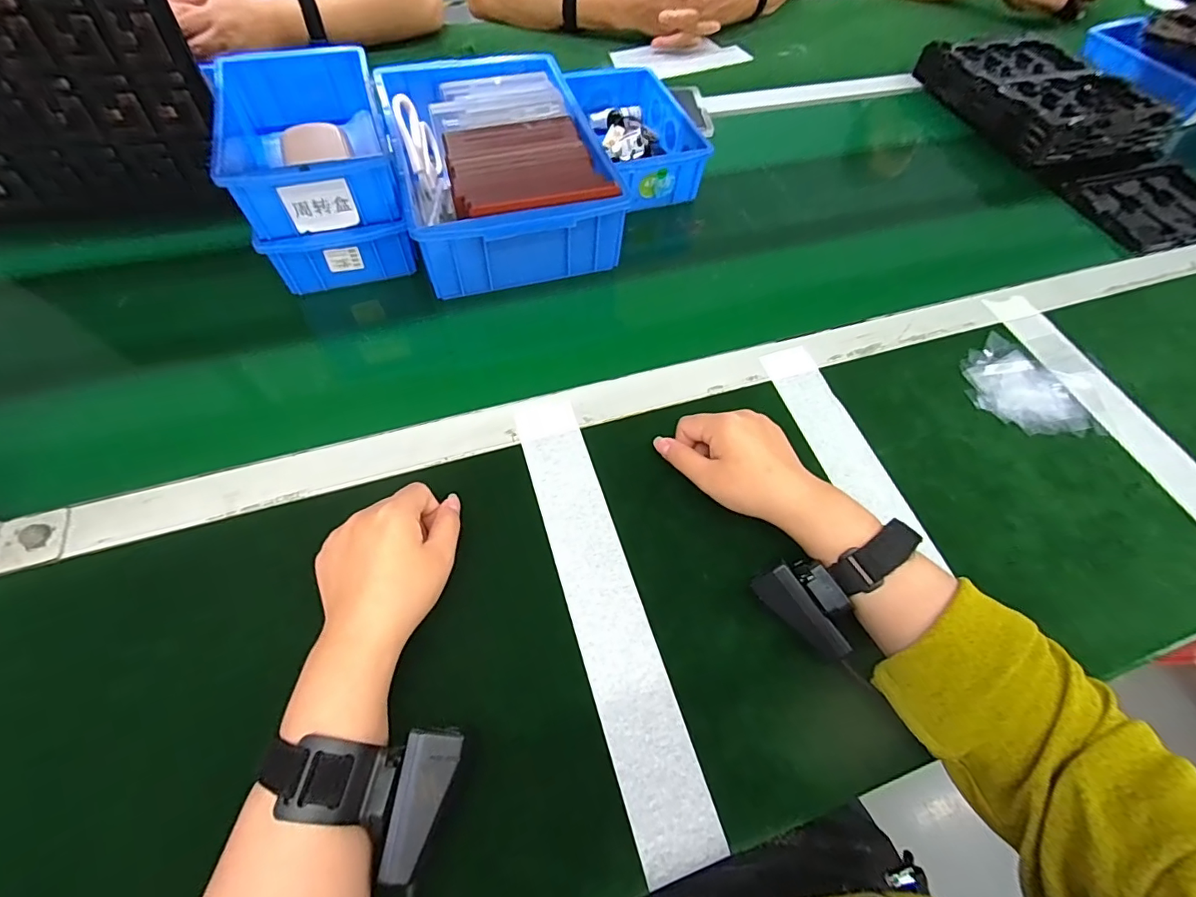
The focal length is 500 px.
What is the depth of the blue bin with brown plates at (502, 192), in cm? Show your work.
Endpoints: (482, 57), (535, 284)
Actual size ≈ 25.3 cm
Size in pixels = √((535 − 482)² + (284 − 57)²) = 233 px
Distance from the camera = focal length × actual size / size in pixels = 500 × 25.3 / 233 = 54.3 cm
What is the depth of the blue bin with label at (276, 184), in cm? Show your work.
Endpoints: (306, 49), (306, 233)
Actual size ≈ 17.3 cm
Size in pixels = 233 − 49 = 184 px
Distance from the camera = focal length × actual size / size in pixels = 500 × 17.3 / 184 = 47.0 cm
